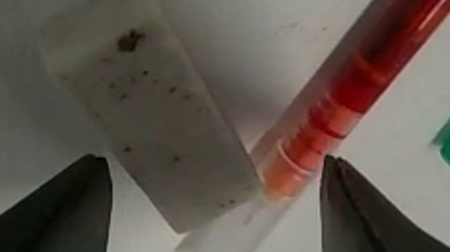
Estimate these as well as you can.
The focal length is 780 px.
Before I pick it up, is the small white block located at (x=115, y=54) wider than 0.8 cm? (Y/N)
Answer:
Y
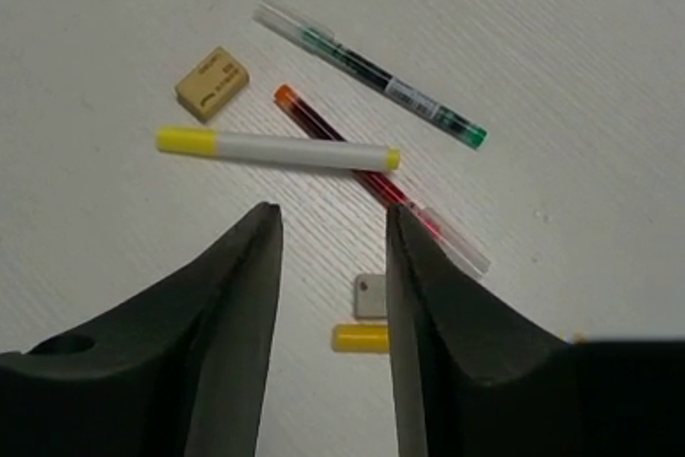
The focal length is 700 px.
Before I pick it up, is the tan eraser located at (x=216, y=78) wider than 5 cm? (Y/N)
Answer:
N
